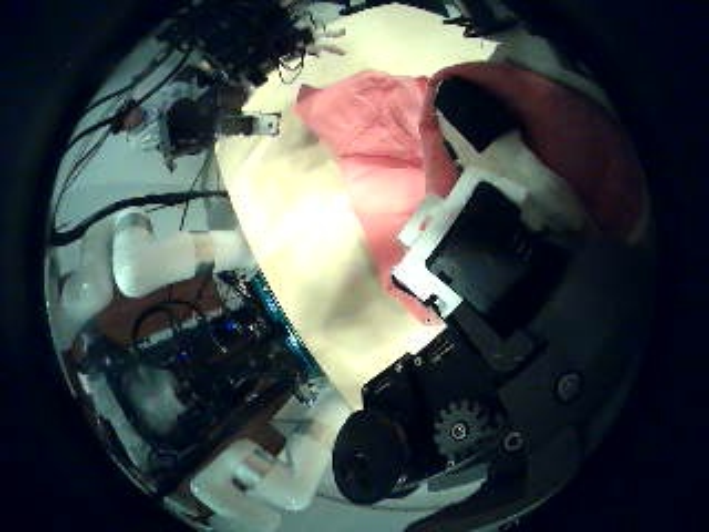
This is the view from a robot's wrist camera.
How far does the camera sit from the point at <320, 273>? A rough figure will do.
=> ~11 inches
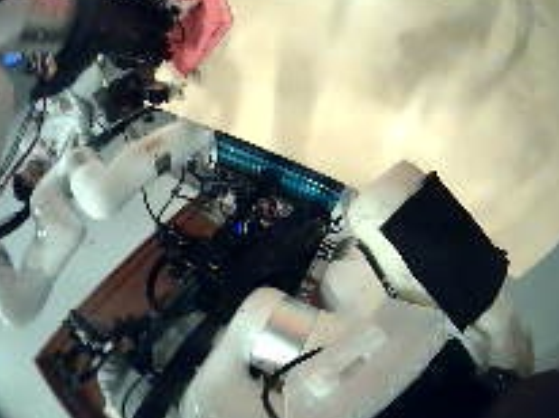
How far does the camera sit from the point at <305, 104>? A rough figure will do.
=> ~11 inches
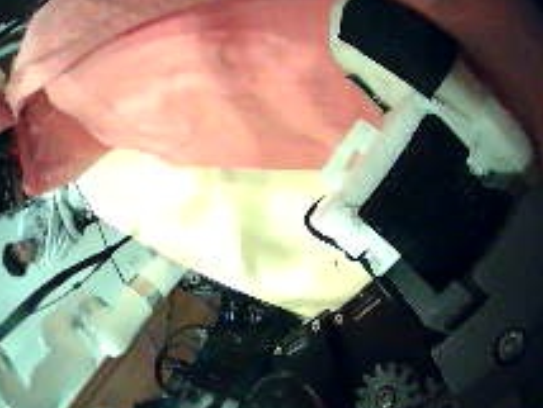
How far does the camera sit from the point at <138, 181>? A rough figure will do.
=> ~12 inches
